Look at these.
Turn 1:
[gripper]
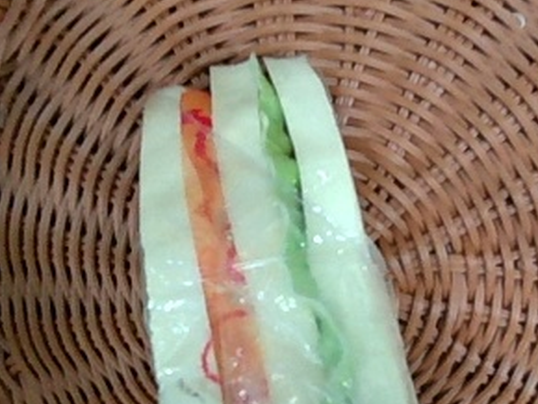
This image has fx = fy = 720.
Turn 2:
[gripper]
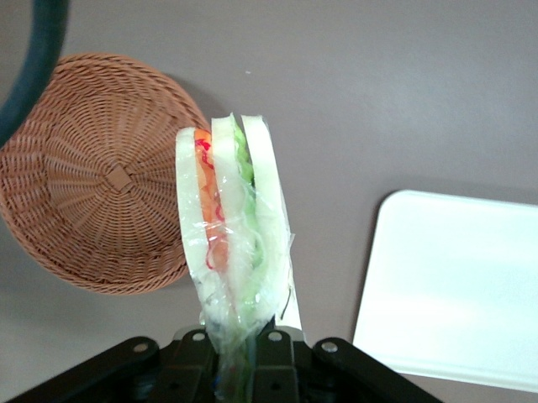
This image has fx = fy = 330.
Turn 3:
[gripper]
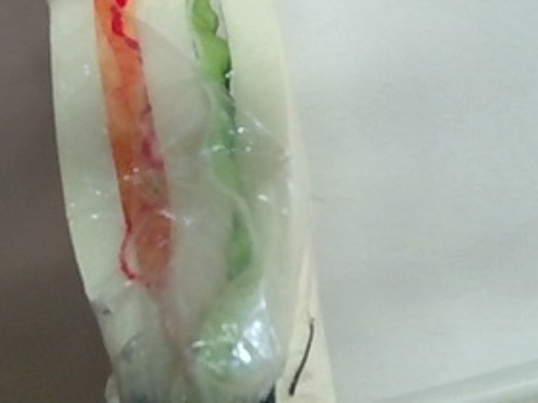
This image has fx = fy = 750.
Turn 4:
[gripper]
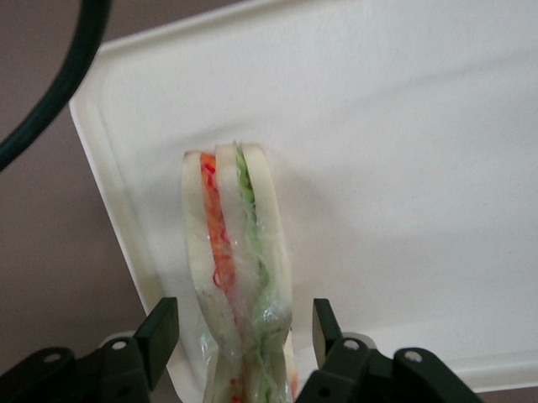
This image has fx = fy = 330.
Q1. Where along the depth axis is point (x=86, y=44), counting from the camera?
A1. 18.9 cm

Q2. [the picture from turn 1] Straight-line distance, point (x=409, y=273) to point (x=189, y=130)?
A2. 7.6 cm

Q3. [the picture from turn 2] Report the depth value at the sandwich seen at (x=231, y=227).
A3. 14.4 cm

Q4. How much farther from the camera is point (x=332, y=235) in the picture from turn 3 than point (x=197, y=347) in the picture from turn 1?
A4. 15.9 cm

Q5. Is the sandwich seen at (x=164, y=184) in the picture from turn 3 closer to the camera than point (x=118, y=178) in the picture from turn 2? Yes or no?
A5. yes

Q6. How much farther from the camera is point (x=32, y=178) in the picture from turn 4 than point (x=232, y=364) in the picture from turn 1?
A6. 7.8 cm

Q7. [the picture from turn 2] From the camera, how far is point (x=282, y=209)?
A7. 15.2 cm

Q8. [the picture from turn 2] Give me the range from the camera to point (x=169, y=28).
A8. 39.7 cm

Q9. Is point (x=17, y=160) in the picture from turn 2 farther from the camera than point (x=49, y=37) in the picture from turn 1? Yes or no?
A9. yes

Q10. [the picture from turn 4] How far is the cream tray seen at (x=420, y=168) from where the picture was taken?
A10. 19.4 cm

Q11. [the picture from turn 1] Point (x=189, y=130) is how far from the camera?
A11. 17.6 cm

